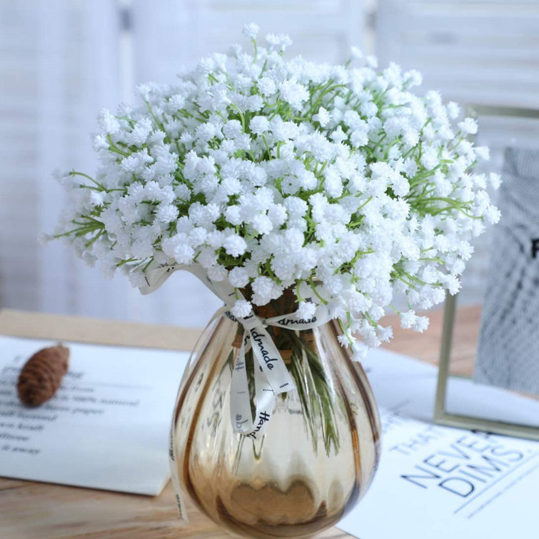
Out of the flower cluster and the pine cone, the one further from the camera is the pine cone.
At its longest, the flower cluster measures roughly 0.239 metres.
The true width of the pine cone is 0.030 metres.
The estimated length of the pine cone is 0.052 metres.
